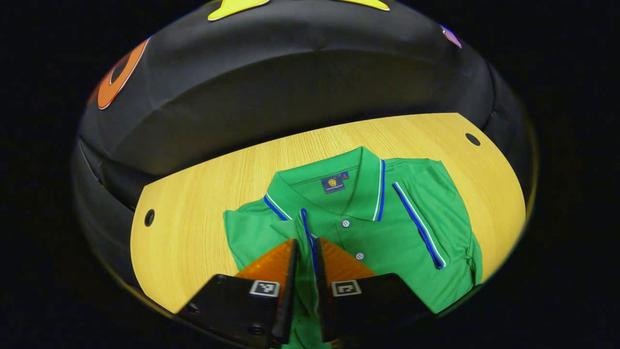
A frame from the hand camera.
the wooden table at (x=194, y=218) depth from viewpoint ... 8 in.
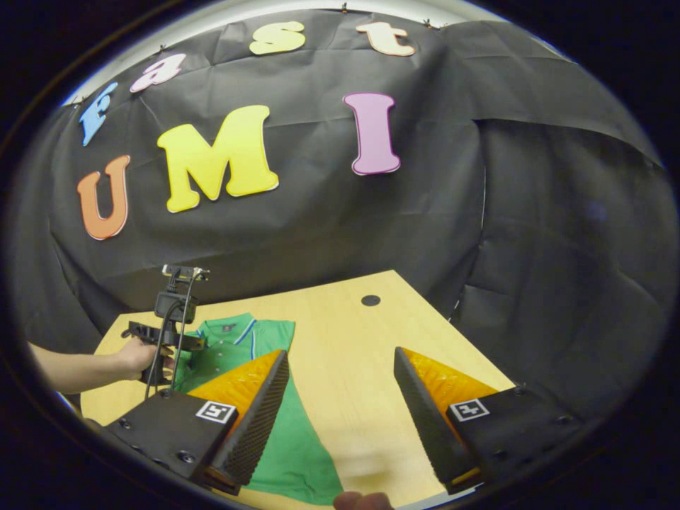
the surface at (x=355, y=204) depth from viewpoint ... 26 in.
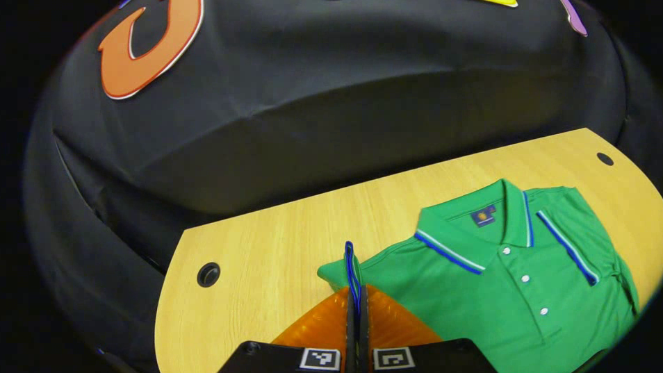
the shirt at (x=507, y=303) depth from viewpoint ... 5 in.
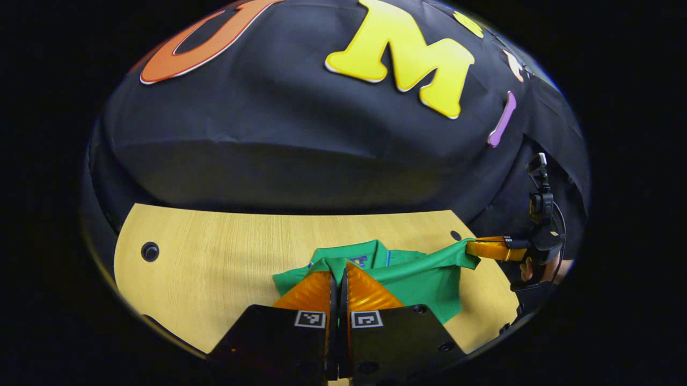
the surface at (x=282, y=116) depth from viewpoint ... 9 in.
